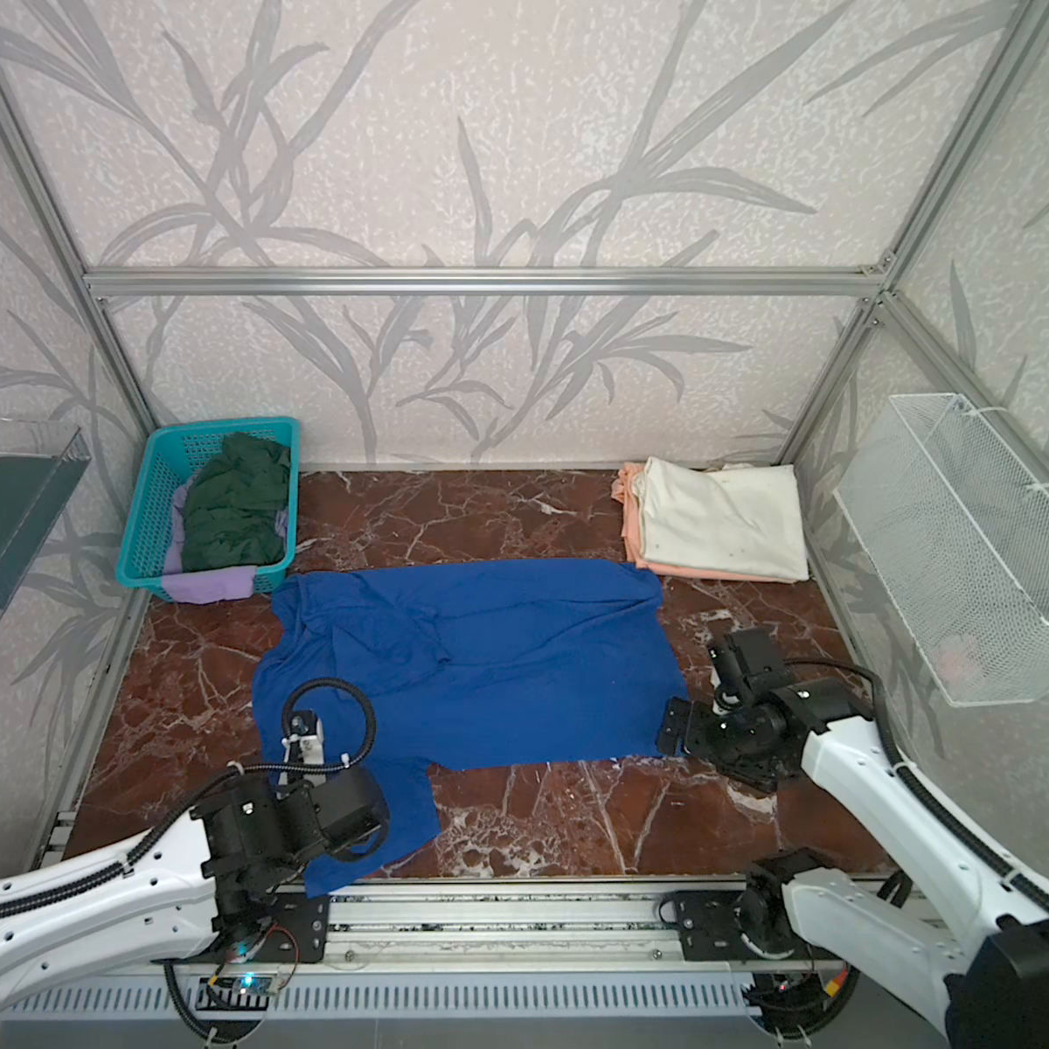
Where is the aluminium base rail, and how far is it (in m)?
(380, 930), 0.763 m
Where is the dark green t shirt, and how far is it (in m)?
(234, 504), 1.087 m
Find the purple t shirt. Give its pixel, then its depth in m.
(201, 587), 0.945 m
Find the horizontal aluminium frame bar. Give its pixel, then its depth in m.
(816, 281), 0.966 m
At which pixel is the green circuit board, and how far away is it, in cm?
(214, 991), 72.0 cm
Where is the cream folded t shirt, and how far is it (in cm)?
(739, 522), 109.8 cm
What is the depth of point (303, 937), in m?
0.741
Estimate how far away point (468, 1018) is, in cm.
70.3
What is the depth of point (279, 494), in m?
1.092
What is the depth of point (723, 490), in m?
1.150
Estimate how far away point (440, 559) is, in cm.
110.0
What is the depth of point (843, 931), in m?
0.572
